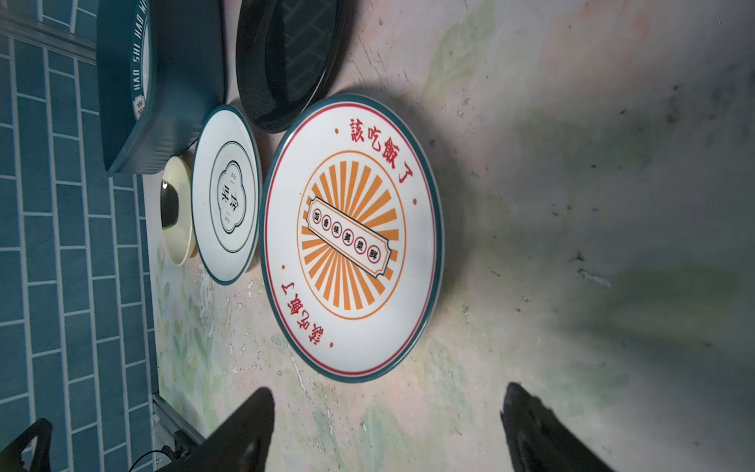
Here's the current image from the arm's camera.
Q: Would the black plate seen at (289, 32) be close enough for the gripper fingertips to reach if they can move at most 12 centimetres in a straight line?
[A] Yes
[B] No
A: [B] No
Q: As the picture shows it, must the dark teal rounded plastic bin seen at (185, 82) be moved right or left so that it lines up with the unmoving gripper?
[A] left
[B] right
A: [B] right
